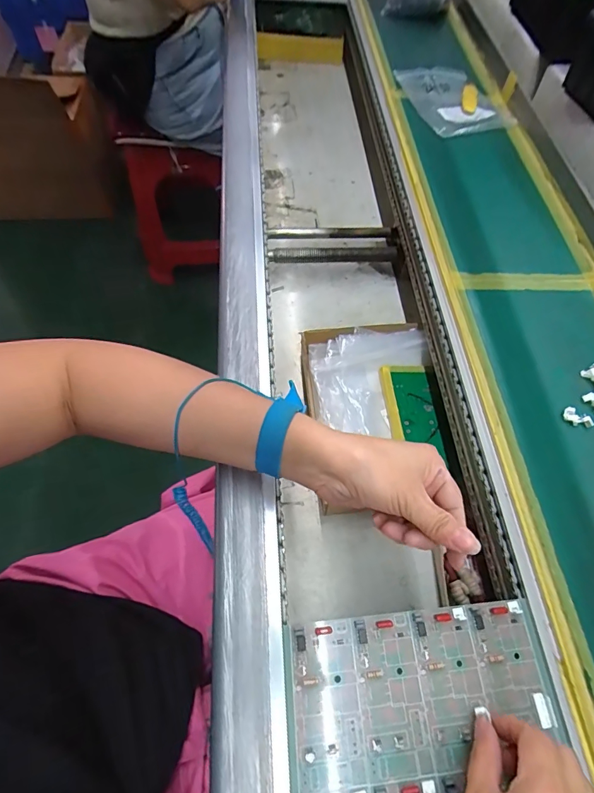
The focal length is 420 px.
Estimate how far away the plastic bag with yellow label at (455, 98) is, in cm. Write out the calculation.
Endpoints: (394, 73), (503, 126)
Actual size ≈ 17.8 cm
Size in the image = √((503 - 394)² + (126 - 73)²) = 121 px
Distance = focal length × actual size / size in the image = 420 × 17.8 / 121 = 61.8 cm
